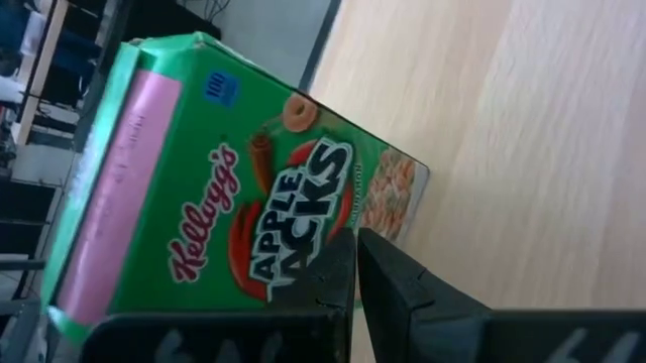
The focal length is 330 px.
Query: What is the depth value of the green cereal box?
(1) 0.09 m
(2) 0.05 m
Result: (1)
